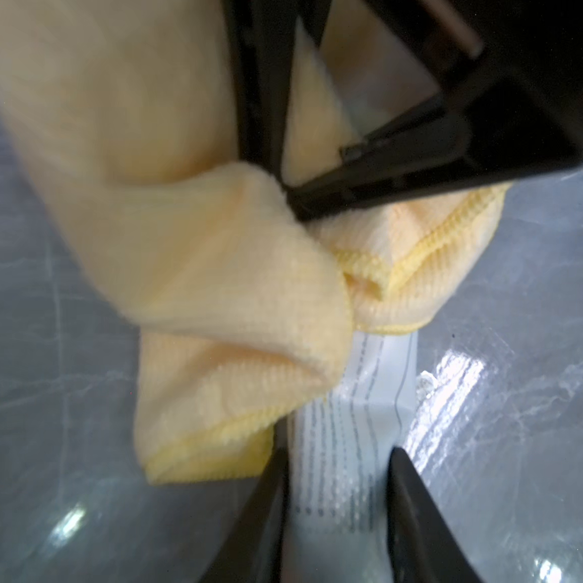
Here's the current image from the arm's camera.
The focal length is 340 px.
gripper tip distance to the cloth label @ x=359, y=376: 2.7 cm
